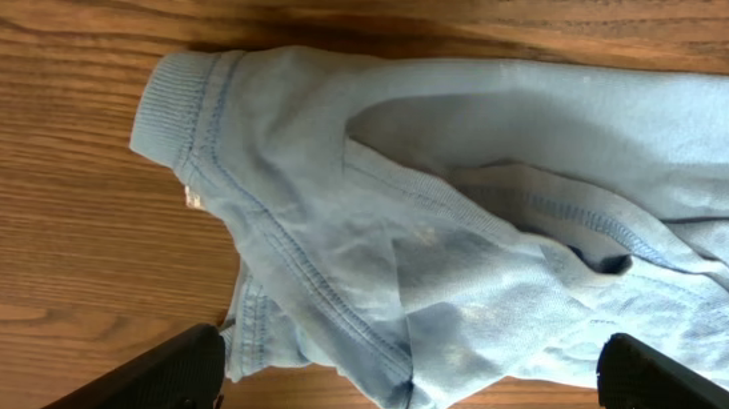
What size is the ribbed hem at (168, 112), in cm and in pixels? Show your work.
Actual size ≈ 3.8 cm
Edges: (154, 161), (185, 54)
Size in pixels = √((185 - 154)² + (161 - 54)²) = 111 px
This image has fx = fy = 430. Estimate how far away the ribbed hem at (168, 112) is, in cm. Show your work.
Depth = focal length · actual size / size in pixels = 430 · 3.8 / 111 = 14.7 cm
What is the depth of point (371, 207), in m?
0.155
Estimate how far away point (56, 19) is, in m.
0.154
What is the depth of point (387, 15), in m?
0.147
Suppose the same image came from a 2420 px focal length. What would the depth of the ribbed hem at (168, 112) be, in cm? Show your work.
Depth = focal length · actual size / size in pixels = 2420 · 3.8 / 111 = 82.8 cm
